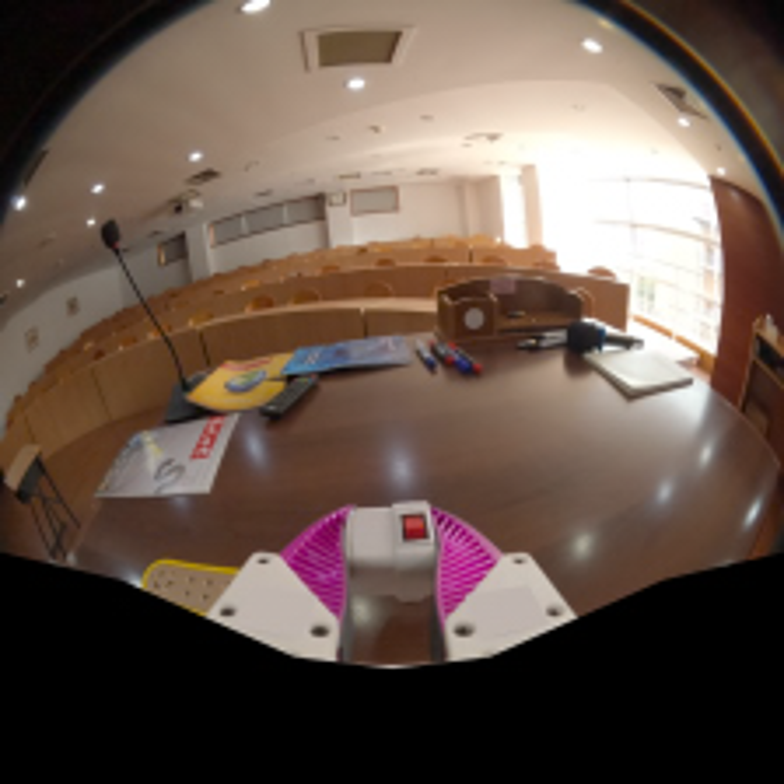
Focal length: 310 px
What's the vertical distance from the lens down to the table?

around 24.6 cm

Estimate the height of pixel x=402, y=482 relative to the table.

around 0.0 cm

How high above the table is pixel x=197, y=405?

around 2.1 cm

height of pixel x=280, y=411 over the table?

around 1.5 cm

